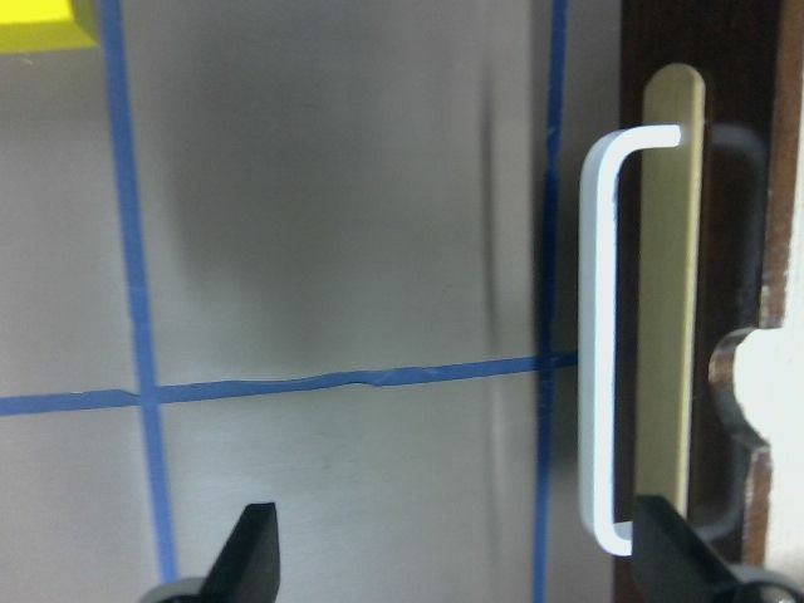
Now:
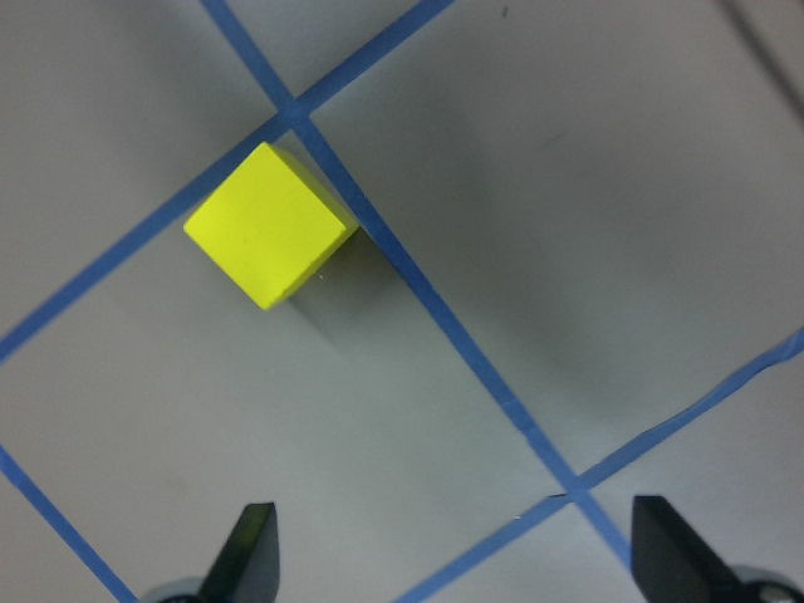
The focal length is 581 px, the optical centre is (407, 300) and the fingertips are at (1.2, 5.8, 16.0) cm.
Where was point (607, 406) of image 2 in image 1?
[221, 344]
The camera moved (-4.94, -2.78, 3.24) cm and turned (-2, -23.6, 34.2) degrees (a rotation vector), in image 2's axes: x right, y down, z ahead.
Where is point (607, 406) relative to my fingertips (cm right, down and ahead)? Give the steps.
In image 1: (221, 344)
Lens distortion: small
With the camera's turn undone = (221, 344) rotated by (2, 23.6, -34.2) degrees = (502, 348)
Shift in x = 502 − 607 = -105 px
Pixels from centre = 502 − 407 = 95 px
Depth = (focal length × move right − pixels from centre × move ahead) ÷ shift = (581 × (-4.94) − 95 × 3.24) ÷ (-105) = (-2870.14 − 307.8) ÷ (-105) = -3177.94 ÷ (-105) = 30.3 cm
Right of the camera = (x − centre x) × depth ÷ focal length = (607 − 407) × 30.3 ÷ 581 = 10.4 cm
Down from the camera = (y − centre y) × depth ÷ focal length = (406 − 300) × 30.3 ÷ 581 = 5.5 cm
From the fingertips = (right, down, depth) − fingertips = (10.4, 5.5, 30.3) − (1.2, 5.8, 16.0) = (9.2, -0.3, 14.3) cm
Between the fingers? no
